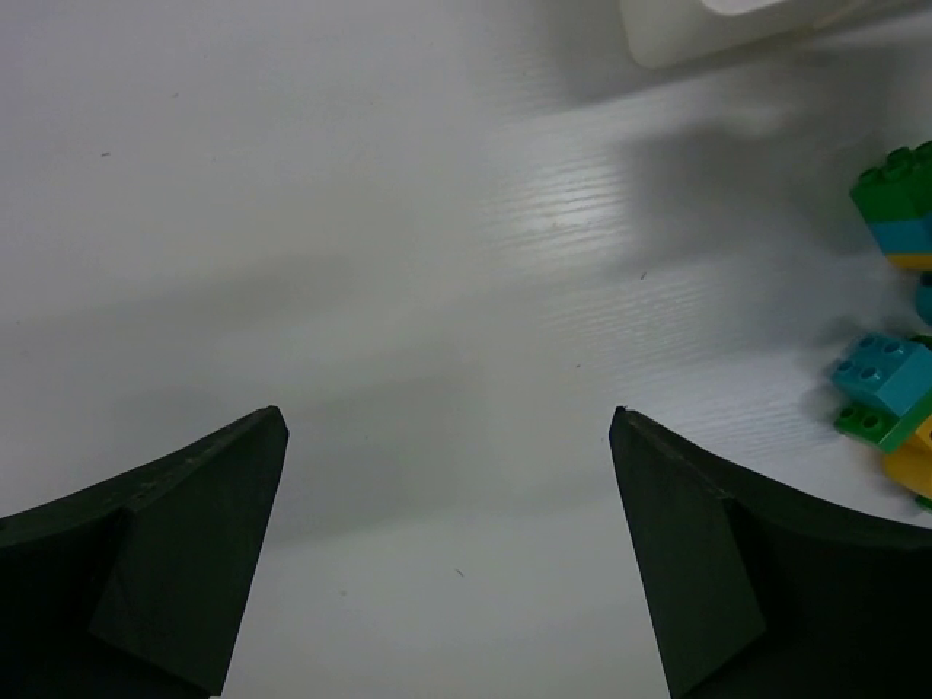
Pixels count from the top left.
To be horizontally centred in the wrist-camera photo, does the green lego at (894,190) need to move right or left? Left
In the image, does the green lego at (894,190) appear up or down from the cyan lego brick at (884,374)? Up
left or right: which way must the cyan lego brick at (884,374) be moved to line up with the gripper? Left
